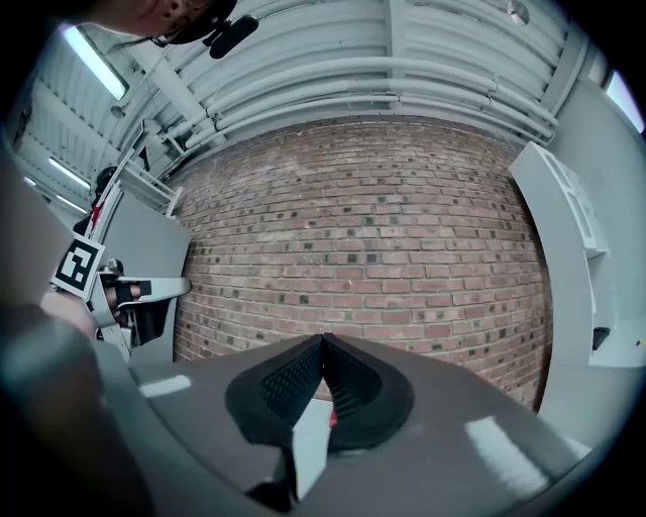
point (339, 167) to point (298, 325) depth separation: 21 cm
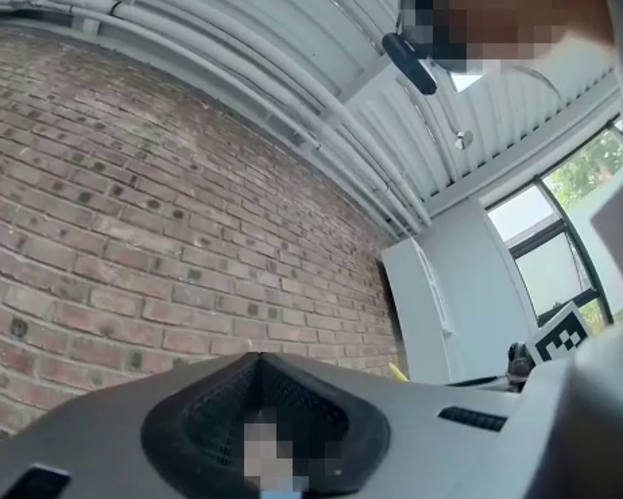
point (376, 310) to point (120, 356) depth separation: 101 cm
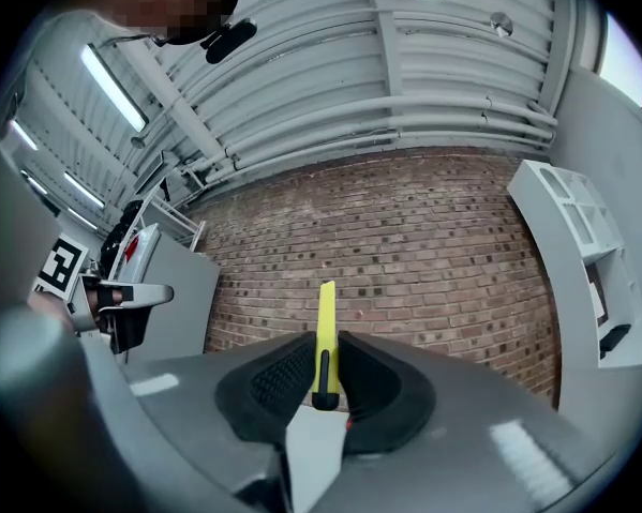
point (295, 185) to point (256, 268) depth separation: 26 cm
